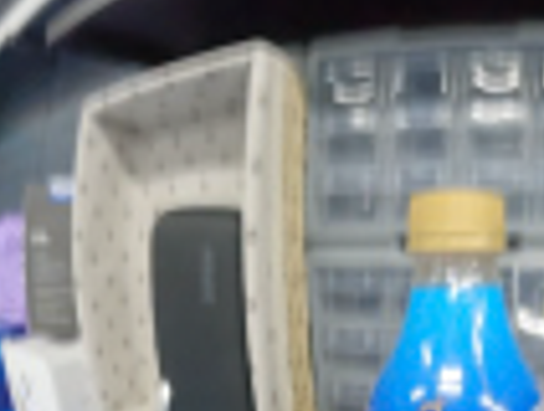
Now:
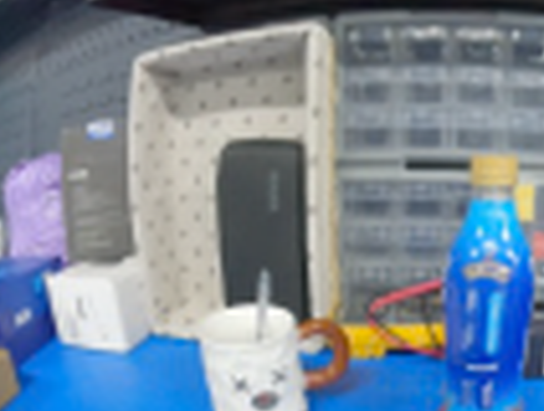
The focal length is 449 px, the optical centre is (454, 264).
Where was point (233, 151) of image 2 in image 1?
[165, 222]
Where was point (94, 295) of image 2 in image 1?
[36, 376]
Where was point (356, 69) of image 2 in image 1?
[333, 115]
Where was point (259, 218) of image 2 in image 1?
[194, 310]
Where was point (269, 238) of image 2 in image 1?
[206, 339]
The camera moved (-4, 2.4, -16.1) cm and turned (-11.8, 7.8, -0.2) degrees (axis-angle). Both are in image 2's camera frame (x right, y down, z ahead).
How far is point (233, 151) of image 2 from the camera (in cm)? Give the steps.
Match in image 1: (165, 222)
Lens distortion: too large to triangulate
Estimated depth ≈ 42.1 cm
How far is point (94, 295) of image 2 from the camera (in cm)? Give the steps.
Match in image 1: (36, 376)
Lens distortion: too large to triangulate
Estimated depth ≈ 40.3 cm
